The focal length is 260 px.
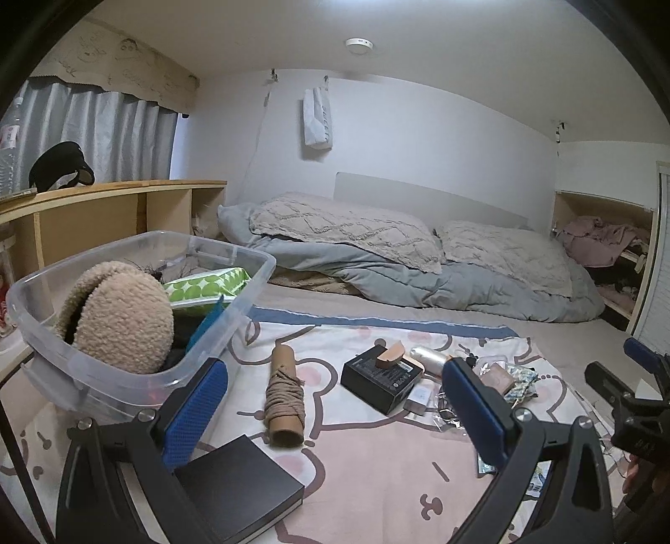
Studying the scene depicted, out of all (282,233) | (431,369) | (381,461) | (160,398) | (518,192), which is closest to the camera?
(160,398)

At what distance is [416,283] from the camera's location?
798mm

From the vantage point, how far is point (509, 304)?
0.791 m

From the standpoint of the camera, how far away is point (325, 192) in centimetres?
118.5

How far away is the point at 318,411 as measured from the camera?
35.2cm

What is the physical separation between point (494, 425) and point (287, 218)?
2.800 feet

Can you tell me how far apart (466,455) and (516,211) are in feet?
4.698

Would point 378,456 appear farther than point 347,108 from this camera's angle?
No

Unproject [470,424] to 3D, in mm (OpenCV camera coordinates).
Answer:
(51, 51, 76)

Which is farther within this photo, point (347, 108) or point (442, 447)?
point (347, 108)

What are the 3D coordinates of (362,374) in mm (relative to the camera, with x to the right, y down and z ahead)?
(46, 133, 379)

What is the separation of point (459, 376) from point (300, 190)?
1.224 meters

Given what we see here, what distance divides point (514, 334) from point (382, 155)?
38.15 inches

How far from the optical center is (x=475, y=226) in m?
0.986

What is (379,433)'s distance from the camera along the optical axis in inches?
12.46

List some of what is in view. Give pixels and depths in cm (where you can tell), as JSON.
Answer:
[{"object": "dark flat box", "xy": [247, 494], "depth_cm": 17.1}, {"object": "cardboard tube", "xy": [285, 398], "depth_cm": 31.7}, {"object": "clear bin", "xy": [251, 268]}, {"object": "pink cartoon blanket", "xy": [377, 473], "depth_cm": 25.0}, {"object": "black box", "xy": [381, 381], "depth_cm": 36.7}, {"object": "green dotted pack", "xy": [205, 285], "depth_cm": 30.6}]

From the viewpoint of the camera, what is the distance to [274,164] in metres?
1.136

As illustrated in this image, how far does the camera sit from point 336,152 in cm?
111.3
